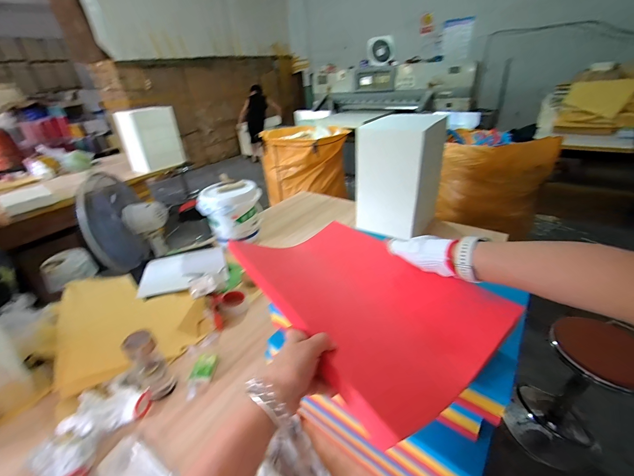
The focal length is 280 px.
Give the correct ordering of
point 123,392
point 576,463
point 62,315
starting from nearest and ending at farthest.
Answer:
point 123,392
point 62,315
point 576,463

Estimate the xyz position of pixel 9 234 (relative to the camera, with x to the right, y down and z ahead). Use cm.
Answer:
(-176.6, -2.5, 162.8)

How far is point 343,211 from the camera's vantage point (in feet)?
5.472

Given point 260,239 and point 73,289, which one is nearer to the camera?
point 73,289

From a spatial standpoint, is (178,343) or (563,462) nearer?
(178,343)

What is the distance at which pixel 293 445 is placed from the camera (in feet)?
1.989

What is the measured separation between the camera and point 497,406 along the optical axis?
0.352 m

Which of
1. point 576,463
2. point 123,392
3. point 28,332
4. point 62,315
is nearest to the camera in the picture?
point 123,392

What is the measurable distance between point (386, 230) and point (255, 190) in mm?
612

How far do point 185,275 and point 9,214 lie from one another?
146.4 centimetres

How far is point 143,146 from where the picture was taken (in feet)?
7.515

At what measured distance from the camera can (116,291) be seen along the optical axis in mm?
987

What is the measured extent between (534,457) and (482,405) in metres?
1.328

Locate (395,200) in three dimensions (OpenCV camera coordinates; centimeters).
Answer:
(32.5, -15.4, 116.6)

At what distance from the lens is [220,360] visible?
2.630 ft

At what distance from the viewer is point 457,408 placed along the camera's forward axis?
39.3cm

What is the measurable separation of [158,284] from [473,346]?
3.460 feet

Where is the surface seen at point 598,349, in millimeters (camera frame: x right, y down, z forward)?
(941, 373, 949)

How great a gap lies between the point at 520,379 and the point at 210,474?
1.625 metres

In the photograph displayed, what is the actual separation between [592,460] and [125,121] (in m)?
3.329

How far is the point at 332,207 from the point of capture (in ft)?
5.472

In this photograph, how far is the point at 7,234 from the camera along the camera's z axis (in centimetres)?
162.2

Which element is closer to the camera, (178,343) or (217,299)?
(178,343)
